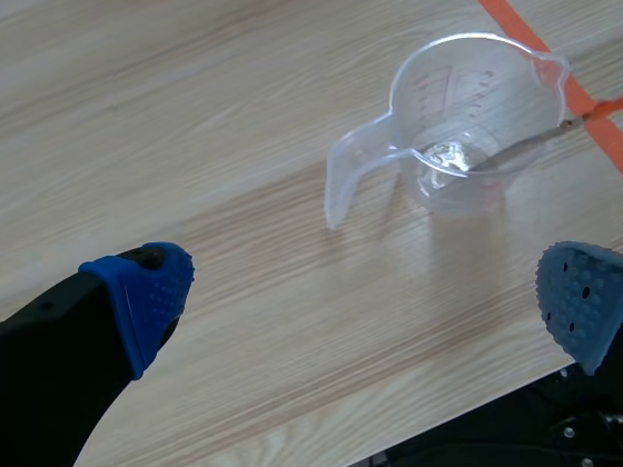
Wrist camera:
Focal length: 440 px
[request] Where along the depth axis is the point at (590,99), counting from the camera in inches?
[reply] 12.6in
[request] I'd like the distance from the camera to the point at (599,319). Give it in inches.
[reply] 3.4in
[request] The point at (416,272) or the point at (109,36), farther from camera?
[reply] the point at (109,36)
[request] Find the depth of the point at (157,301). Give it in inches.
[reply] 3.8in
[request] what's the real distance the point at (157,301) to the point at (17,248)
Give it in inches.
[reply] 13.0in
[request] Depth check: is the point at (17,248) in front of the point at (451,79) from the camera's point of view?
[reply] no
